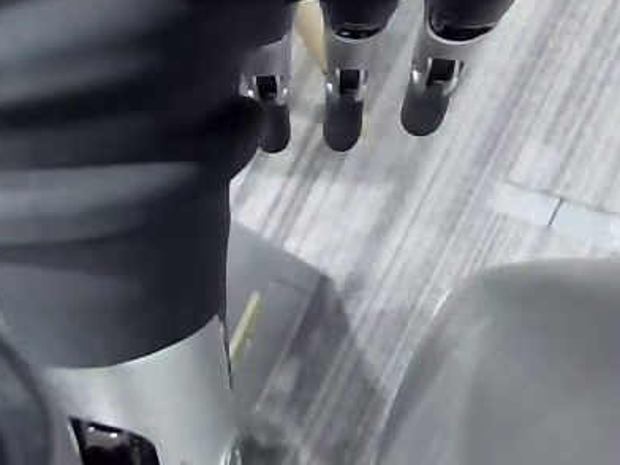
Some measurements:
Prompt: I'd like the distance from the camera to point (597, 143).
Response: ~511 millimeters

Prompt: What's the camera's distance to point (336, 184)?
Response: ~617 millimeters

Prompt: Work out how far point (190, 451) is from the camera's viewpoint.
Response: ~66 millimeters

Prompt: Tell me the distance from the viewpoint to point (351, 32).
Response: ~121 millimeters

Prompt: Is point (263, 359) nearer than 200 millimeters to the camera or not? (Y/N)
Response: N

Prompt: Can you estimate how far point (336, 70) is from point (351, 32)?
Response: ~22 millimeters

Prompt: How far is point (374, 302) from me, looking through this camera?
Response: ~553 millimeters

Prompt: Say the depth of point (336, 70).
Response: ~142 millimeters

